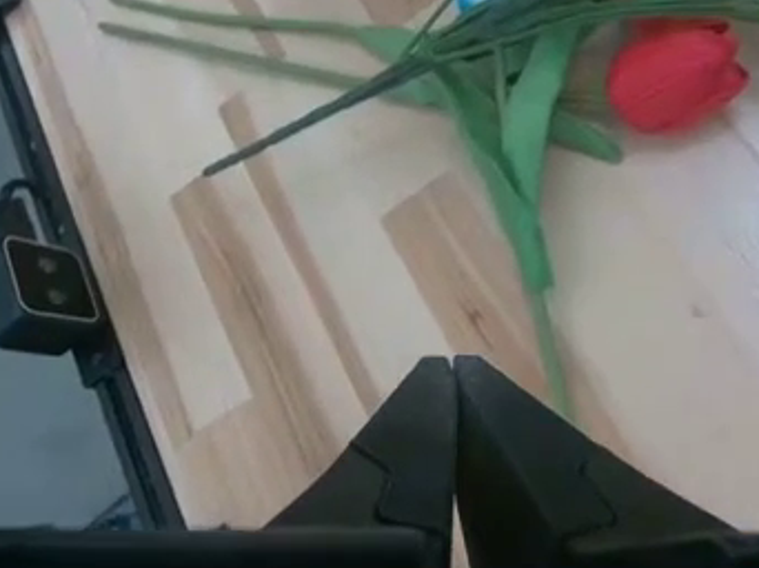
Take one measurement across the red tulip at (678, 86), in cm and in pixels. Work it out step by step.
True size ~ 3.7 cm
Edge pixels: (659, 28), (692, 127)
Size in pixels = sqrt((692 - 659)**2 + (127 - 28)**2) = 104 px
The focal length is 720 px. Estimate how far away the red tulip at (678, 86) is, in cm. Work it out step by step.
Depth = focal length * true size / size in pixels = 720 * 3.7 / 104 = 25.6 cm
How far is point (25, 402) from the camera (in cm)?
146.2
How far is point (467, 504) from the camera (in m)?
0.091
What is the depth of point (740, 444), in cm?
24.2
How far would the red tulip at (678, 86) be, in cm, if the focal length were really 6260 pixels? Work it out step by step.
Depth = focal length * true size / size in pixels = 6260 * 3.7 / 104 = 222.7 cm
